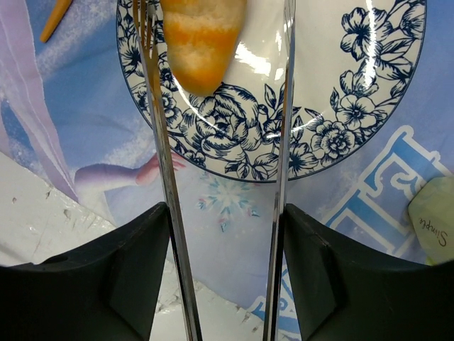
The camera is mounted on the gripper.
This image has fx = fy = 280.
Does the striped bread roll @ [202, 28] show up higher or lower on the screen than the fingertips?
The striped bread roll @ [202, 28] is higher in the picture.
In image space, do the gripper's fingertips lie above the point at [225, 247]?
Yes.
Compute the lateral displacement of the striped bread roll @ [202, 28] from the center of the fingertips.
Something like 1.5 cm to the left.
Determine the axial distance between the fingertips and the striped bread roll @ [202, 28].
Roughly 10.5 cm ahead of the tips.
